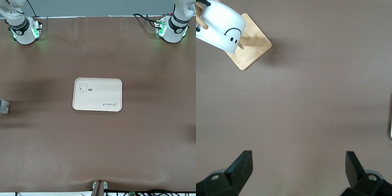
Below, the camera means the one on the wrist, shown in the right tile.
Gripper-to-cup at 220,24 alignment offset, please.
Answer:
left by 0.180 m; up by 0.206 m
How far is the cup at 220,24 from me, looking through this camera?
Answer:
roughly 0.334 m
